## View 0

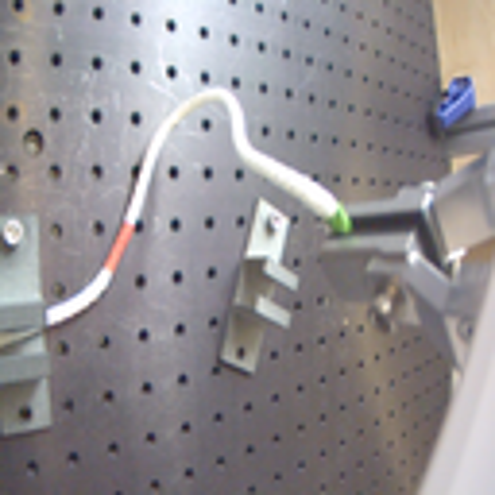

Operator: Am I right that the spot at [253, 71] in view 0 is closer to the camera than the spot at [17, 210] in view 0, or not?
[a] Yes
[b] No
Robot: b
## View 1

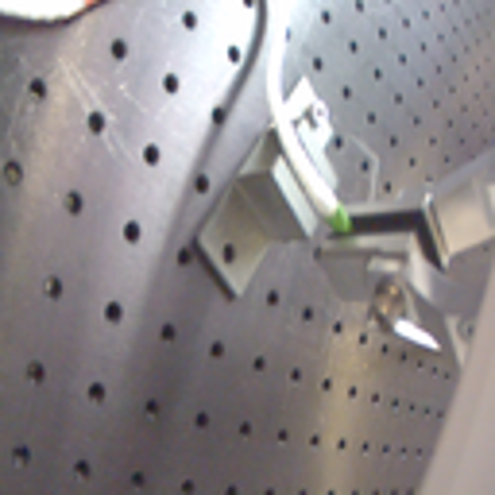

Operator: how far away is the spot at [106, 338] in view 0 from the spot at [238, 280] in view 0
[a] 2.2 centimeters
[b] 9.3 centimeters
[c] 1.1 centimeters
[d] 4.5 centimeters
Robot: b
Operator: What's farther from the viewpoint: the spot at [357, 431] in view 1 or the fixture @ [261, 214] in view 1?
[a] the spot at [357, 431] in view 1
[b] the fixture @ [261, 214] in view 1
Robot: a
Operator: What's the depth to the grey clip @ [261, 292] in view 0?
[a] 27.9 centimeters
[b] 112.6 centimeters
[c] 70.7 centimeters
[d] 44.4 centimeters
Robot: a
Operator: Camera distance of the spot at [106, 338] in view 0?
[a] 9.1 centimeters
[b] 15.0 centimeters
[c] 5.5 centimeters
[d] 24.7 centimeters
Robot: d
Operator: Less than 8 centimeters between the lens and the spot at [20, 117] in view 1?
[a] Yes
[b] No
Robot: b
